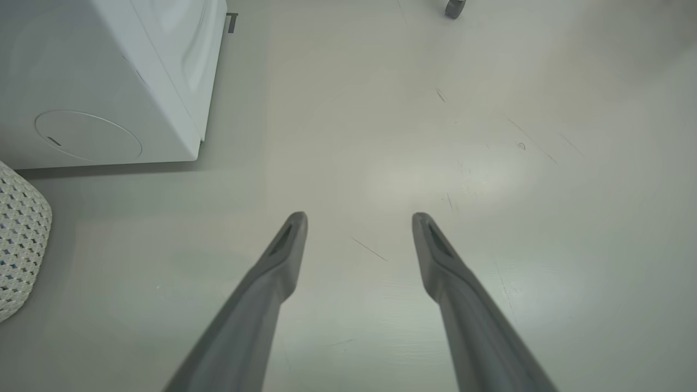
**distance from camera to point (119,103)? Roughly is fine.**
About 30 centimeters

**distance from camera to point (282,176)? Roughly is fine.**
About 46 centimeters

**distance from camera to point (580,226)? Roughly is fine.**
About 47 centimeters

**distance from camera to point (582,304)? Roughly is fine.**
About 41 centimeters

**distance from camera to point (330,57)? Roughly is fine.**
About 62 centimeters

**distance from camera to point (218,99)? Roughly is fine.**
About 53 centimeters

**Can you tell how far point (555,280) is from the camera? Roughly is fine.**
About 42 centimeters

